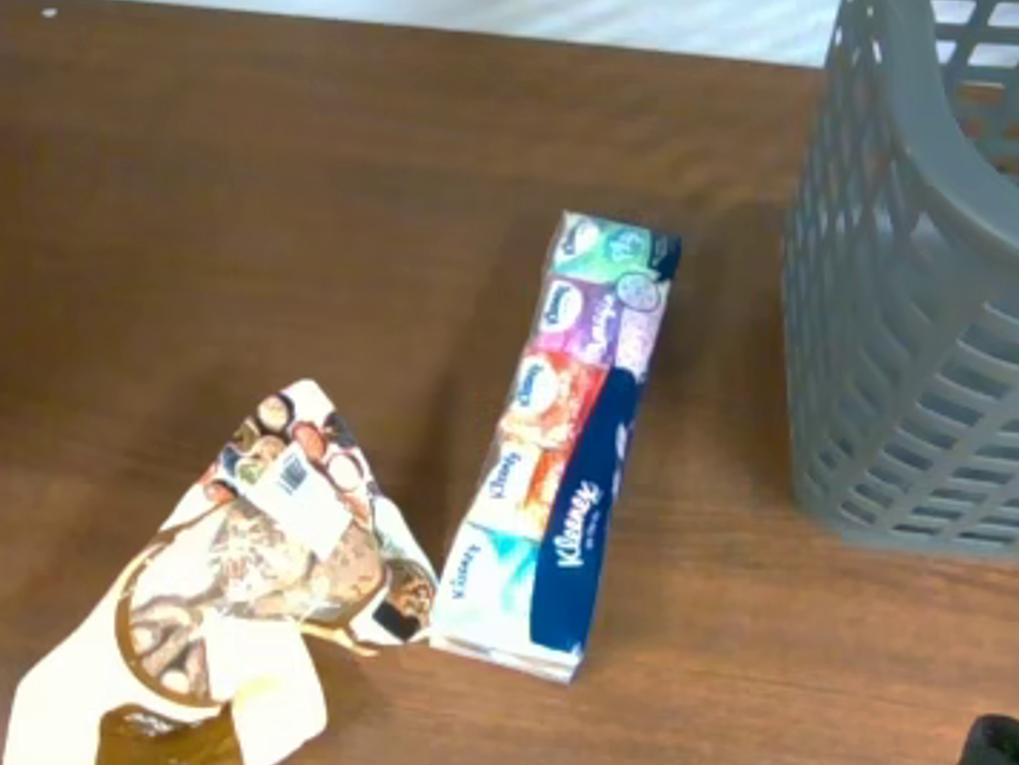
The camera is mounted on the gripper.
Is it wrong to say that the snack packet near (167,706) sits right of the colourful tissue pack from the camera's point of view? yes
If this photo were flipped left to right, would the colourful tissue pack appear to the right or left of the snack packet near (167,706)? left
A horizontal line sweeps up the photo from the bottom edge. Which of the snack packet near (167,706) or the colourful tissue pack does it touch first? the snack packet
If you rotated this photo by 180 degrees, would the snack packet near (167,706) be the higher of the two, compared with the colourful tissue pack? yes
